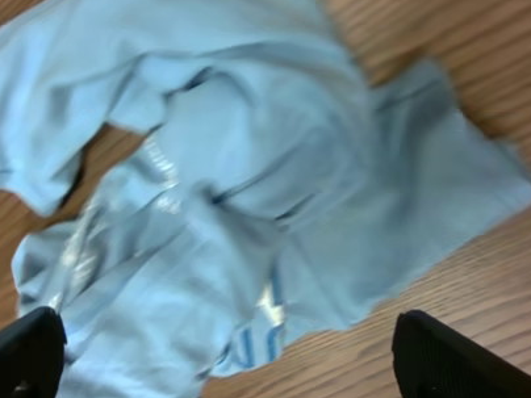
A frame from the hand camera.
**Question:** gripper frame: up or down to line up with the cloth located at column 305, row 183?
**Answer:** Down.

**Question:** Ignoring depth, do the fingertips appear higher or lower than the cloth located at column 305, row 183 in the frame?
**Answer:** Lower.

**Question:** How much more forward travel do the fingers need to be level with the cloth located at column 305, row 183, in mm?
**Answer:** 138 millimeters.

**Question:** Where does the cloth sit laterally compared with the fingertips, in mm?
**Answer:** Right: 42 millimeters.

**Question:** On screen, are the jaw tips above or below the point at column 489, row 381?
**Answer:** Above.

